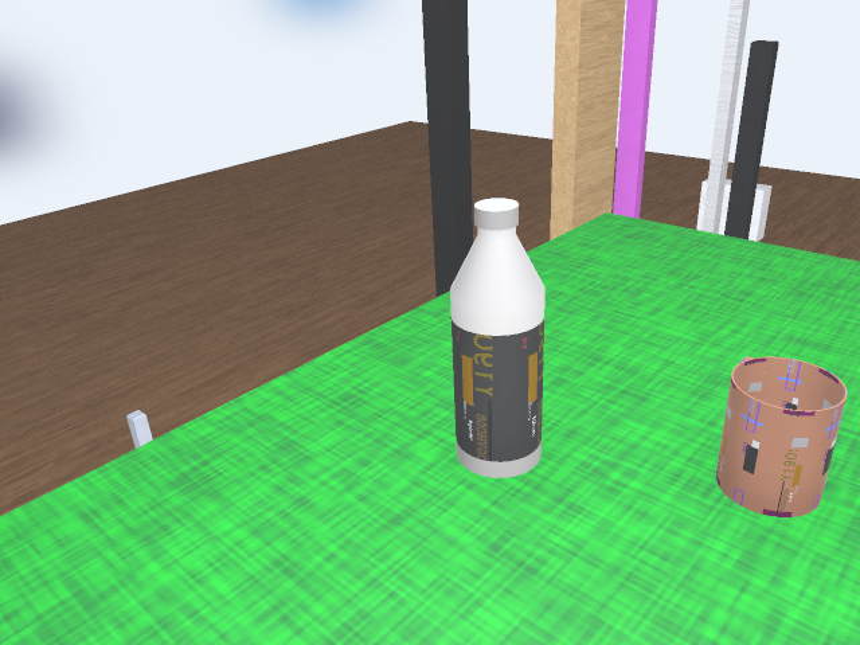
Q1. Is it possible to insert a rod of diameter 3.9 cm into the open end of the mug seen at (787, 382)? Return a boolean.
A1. True

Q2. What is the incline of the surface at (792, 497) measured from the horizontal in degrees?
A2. Approximately 90 degrees.

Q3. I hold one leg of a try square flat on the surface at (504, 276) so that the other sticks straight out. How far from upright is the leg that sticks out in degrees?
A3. Approximately 63 degrees.

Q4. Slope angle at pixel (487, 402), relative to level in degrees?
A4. Approximately 90 degrees.

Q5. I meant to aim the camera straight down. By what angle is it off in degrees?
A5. Approximately 64 degrees.

